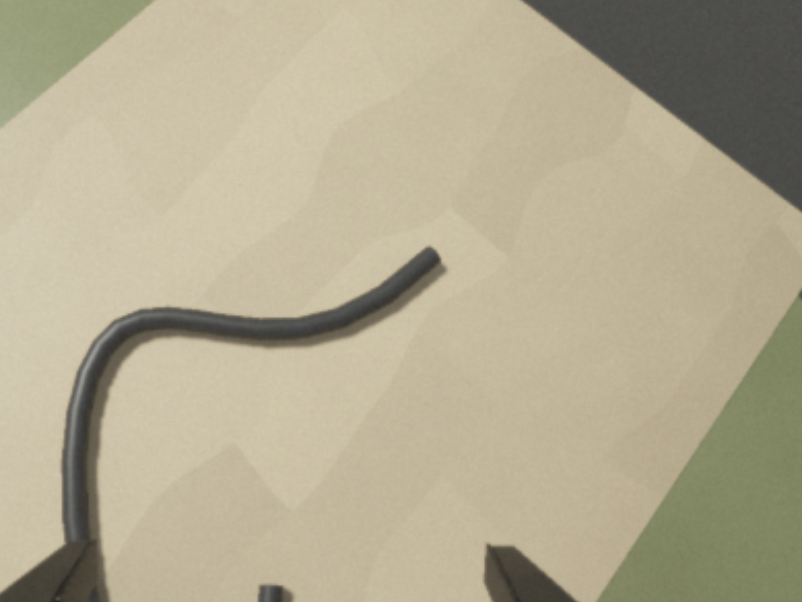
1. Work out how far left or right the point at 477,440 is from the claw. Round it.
Something like 0.05 metres right.
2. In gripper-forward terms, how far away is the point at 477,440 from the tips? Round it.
0.05 metres in the pointing direction.
